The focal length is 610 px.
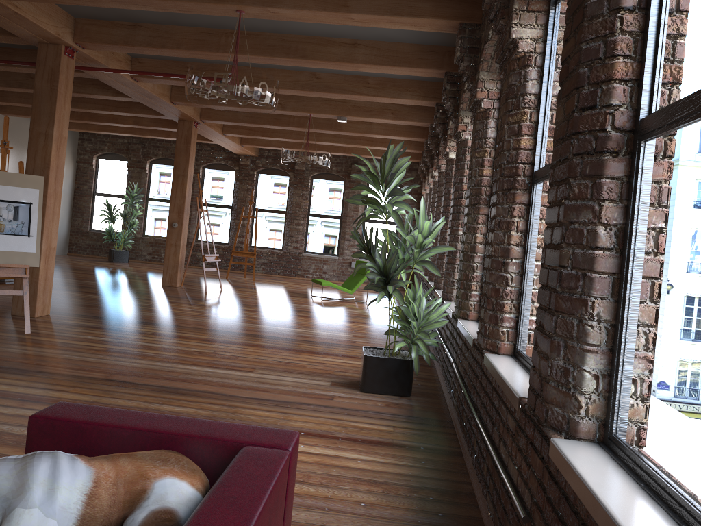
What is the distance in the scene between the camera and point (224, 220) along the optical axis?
16.2 m

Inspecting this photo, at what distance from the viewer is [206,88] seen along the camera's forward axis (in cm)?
493

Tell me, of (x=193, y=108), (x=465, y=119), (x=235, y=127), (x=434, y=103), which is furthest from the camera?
(x=235, y=127)

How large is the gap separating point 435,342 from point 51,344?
11.5ft

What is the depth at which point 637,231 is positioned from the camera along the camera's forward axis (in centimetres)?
187

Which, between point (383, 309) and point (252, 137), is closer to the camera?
point (383, 309)

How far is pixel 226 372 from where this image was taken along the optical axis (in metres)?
5.21

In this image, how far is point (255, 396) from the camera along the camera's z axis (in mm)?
4541

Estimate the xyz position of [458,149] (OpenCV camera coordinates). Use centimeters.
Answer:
(115, -91, 649)

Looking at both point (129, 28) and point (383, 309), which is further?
point (383, 309)

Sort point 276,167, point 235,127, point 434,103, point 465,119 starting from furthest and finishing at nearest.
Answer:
point 276,167 → point 235,127 → point 434,103 → point 465,119

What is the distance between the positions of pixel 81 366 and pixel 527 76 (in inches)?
158

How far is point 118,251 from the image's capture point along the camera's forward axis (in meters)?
15.4

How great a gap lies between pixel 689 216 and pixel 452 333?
378cm

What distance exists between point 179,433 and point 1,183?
5.19 meters

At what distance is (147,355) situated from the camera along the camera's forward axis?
18.2 ft

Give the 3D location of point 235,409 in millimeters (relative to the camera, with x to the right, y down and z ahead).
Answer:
(-794, 1204, 4176)

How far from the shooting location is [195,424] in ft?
6.61

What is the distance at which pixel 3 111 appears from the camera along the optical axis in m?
13.0

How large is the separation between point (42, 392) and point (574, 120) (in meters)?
3.82

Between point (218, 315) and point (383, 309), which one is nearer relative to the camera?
point (218, 315)

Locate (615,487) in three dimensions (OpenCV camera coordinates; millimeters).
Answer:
(694, 660, 1587)

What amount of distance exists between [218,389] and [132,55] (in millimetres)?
5370
